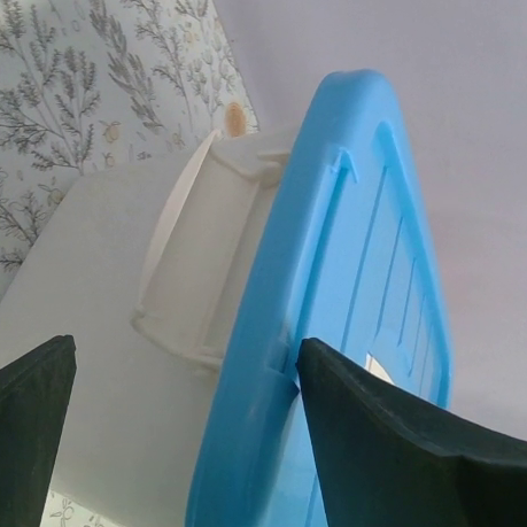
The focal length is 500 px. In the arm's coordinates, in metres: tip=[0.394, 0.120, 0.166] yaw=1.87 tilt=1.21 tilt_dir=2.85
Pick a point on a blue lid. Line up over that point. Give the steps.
Blue lid: at (342, 287)
Where the gripper would land: (186, 342)
Error right in the image ≈ 0.058 m
Error up in the image ≈ 0.017 m
Image right, in the arm's axes = (cos(yaw), sin(yaw)) = (cos(1.87), sin(1.87)) = (-0.295, 0.956)
Image up, in the arm's axes = (-sin(yaw), cos(yaw)) = (-0.956, -0.295)
Move = error right × image right + error up × image up = 0.058 × (-0.295, 0.956) + 0.017 × (-0.956, -0.295) = (-0.033, 0.050) m
New position = tip + move = (0.394, 0.120) + (-0.033, 0.050) = (0.361, 0.170) m
Length of the move = √((-0.033)² + 0.050²) = 0.060 m
Lined up already (within 0.02 m)? 0.060 ≥ 0.02, so no
